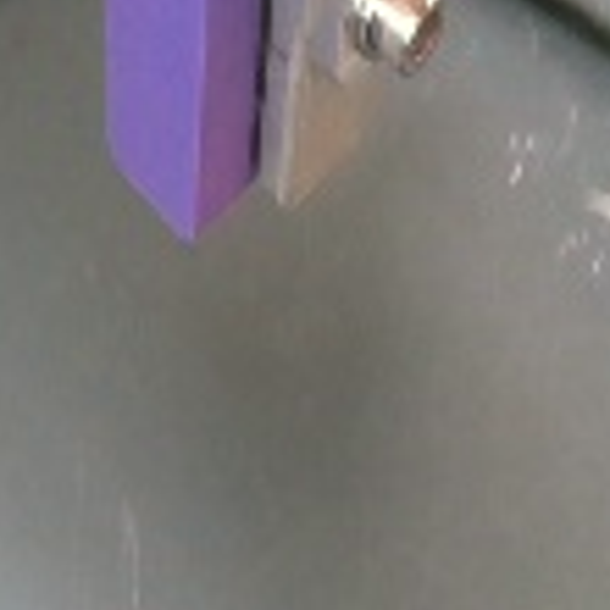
In terms of distance to the camera, which is greater: the point at x=413, y=174 or the point at x=390, y=579?
(a) the point at x=413, y=174
(b) the point at x=390, y=579
Answer: a
How far off is the point at x=573, y=385 from whoever took this picture?
(a) 20.8 cm
(b) 10.4 cm
Answer: a
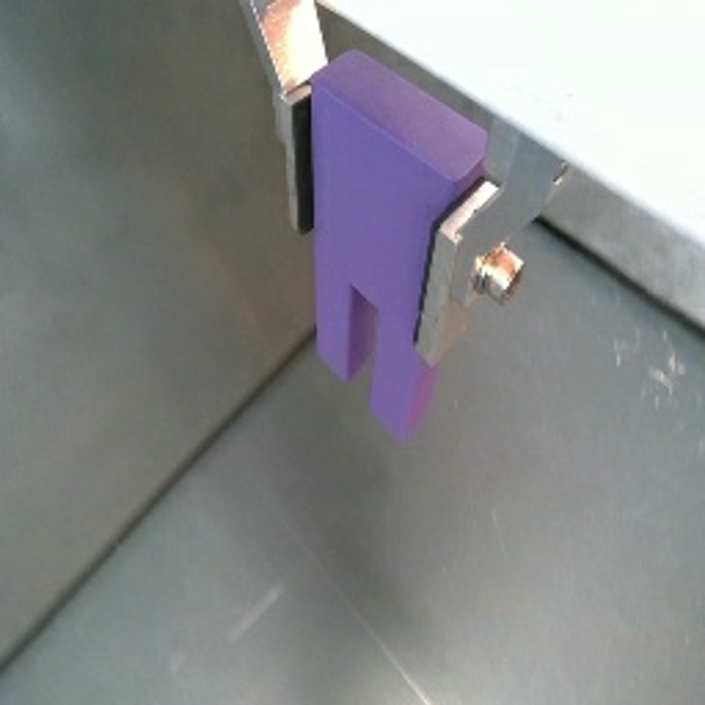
In terms of distance to the camera, which is greater: the point at x=659, y=276 or the point at x=268, y=114?
(a) the point at x=268, y=114
(b) the point at x=659, y=276
Answer: b
How far off is the point at x=125, y=218 from whoever took this picture?
(a) 20.4 cm
(b) 14.5 cm
Answer: a
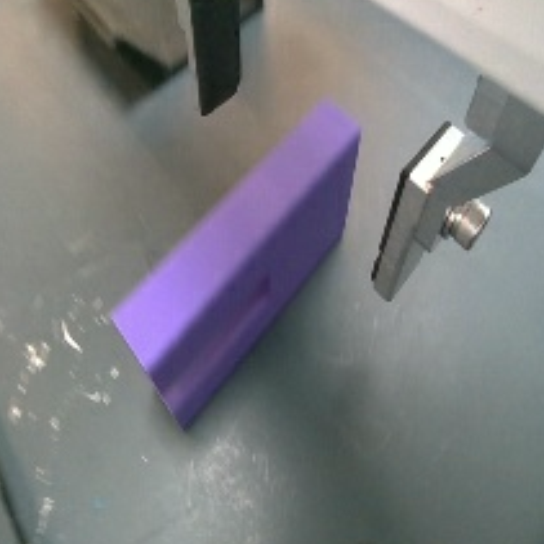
In terms of distance to the camera, which is greater: the point at x=24, y=148 or the point at x=408, y=246?
(a) the point at x=408, y=246
(b) the point at x=24, y=148
Answer: b
How far off is the point at x=91, y=279 from whoever took this picture?
(a) 52.1 cm
(b) 18.8 cm
(c) 31.3 cm
Answer: b
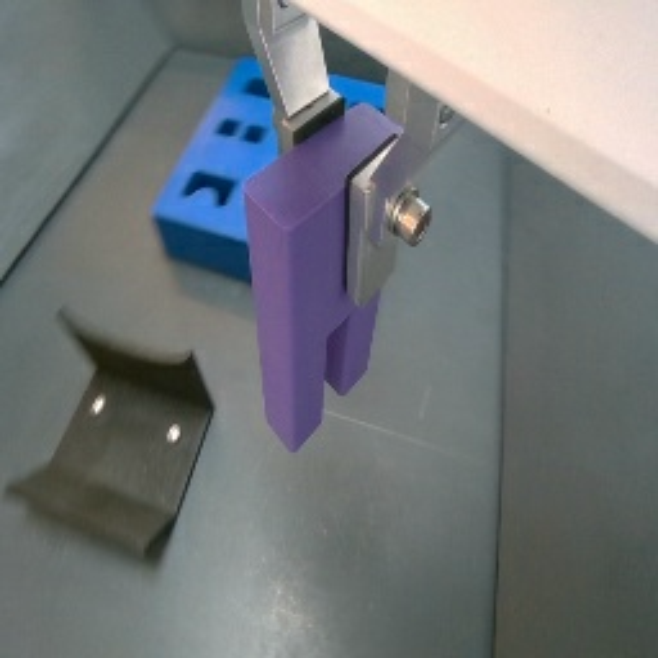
In terms of distance to the camera, which is greater: the point at x=451, y=209 or the point at x=435, y=60?
(a) the point at x=435, y=60
(b) the point at x=451, y=209
Answer: b
How far off is the point at x=541, y=443 from whoever took this picture?
(a) 57.4 cm
(b) 16.8 cm
(c) 105.9 cm
(d) 31.1 cm
Answer: d
